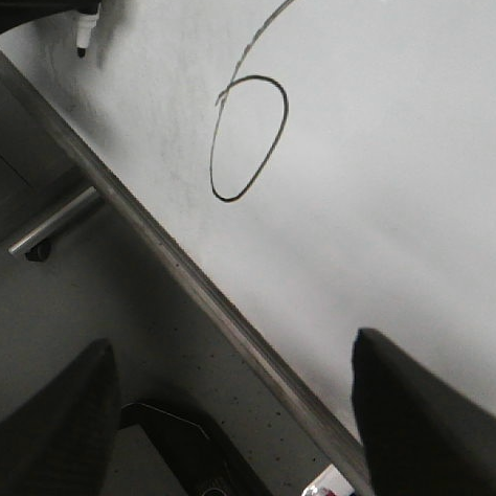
what's the in-plane offset to the marker from the tool tip's line -> 82 millimeters to the left, 82 millimeters up
What's the approach-axis offset to the marker from the fingertips? -> around 223 millimeters
